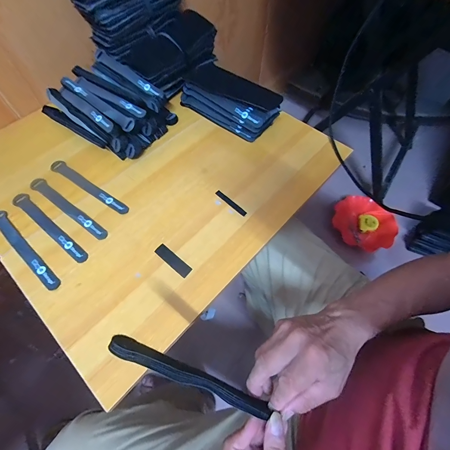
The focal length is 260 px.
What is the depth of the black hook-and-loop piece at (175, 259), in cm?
41.7
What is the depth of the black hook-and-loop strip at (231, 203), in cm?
46.7
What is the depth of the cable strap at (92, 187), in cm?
48.9
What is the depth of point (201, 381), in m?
0.251
